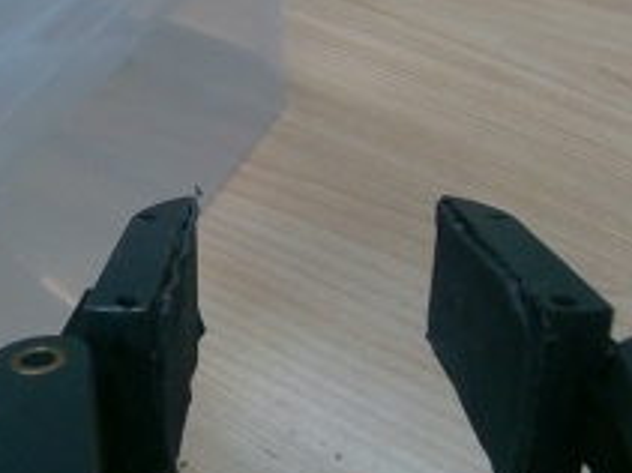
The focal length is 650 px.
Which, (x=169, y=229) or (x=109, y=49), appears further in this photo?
(x=109, y=49)

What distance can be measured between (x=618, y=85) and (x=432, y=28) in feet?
0.251

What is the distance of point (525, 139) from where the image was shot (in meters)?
0.248

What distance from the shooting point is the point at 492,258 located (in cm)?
8.7

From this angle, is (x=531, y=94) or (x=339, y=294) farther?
(x=531, y=94)

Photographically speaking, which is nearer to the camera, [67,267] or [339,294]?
[67,267]

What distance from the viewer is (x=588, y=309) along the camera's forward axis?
7.4cm

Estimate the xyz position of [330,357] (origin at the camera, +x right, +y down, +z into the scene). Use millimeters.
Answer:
(4, 37, 205)

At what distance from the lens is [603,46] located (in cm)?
27.2

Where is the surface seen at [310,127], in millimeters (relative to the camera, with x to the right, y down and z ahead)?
(-3, -43, 254)

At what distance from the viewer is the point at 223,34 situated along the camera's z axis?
0.198 meters

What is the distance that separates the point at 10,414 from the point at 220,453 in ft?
0.455

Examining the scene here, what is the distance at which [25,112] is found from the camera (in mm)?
130

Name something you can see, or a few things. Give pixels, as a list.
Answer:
- bin (85, 106)

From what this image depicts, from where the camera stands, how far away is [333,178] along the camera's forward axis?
241mm

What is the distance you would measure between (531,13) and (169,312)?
255 mm

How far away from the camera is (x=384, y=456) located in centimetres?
18.9

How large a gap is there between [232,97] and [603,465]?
173 millimetres
